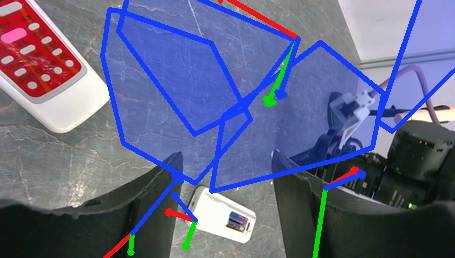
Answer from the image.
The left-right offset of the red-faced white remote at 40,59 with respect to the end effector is 13.1 centimetres to the left.
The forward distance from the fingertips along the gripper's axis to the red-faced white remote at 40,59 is 6.0 centimetres.
